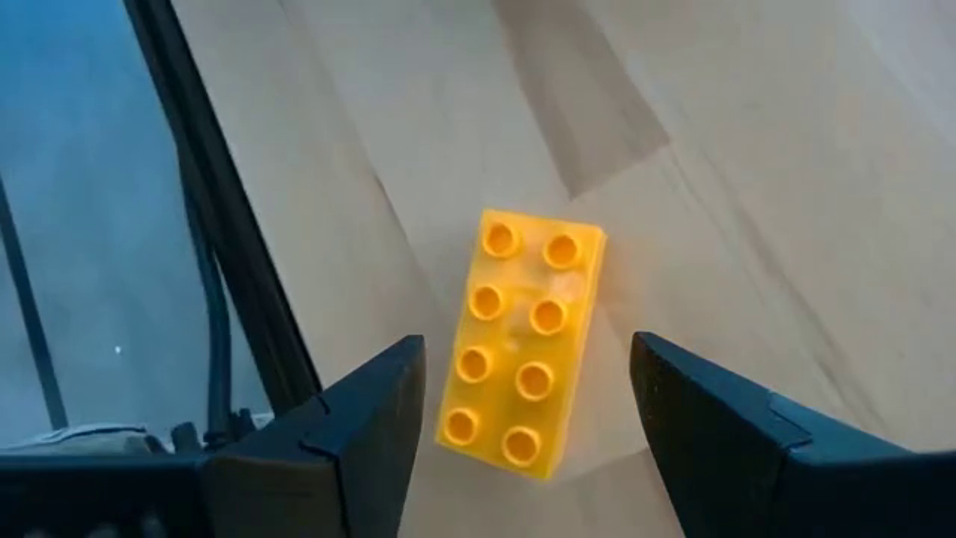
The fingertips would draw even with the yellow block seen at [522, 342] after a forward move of 0.9 centimetres.
